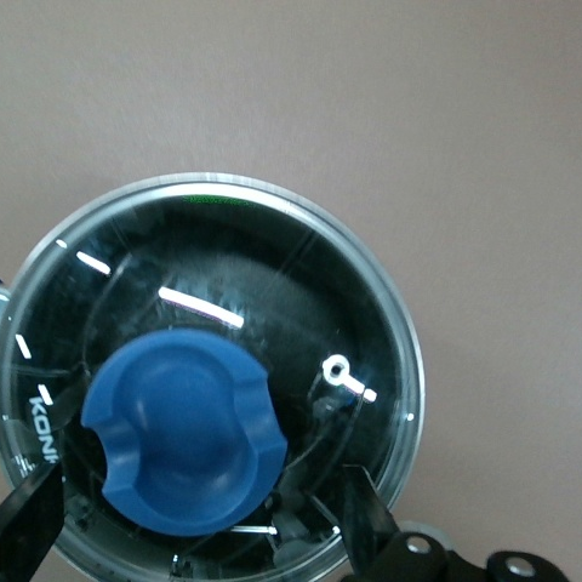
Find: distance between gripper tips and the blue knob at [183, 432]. 2.4 cm
